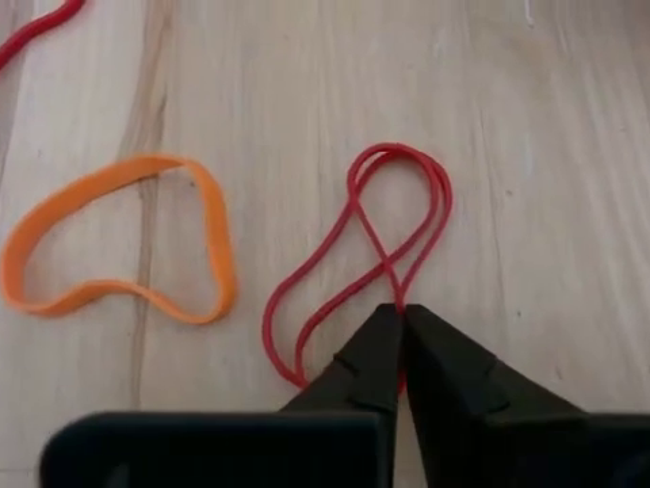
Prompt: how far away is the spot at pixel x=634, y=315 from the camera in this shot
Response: Approx. 104 mm.

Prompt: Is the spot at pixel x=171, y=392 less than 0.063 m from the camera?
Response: No.

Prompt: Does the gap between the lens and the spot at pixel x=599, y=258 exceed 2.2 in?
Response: Yes.

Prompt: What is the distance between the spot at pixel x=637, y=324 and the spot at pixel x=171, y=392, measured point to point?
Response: Approx. 120 mm.

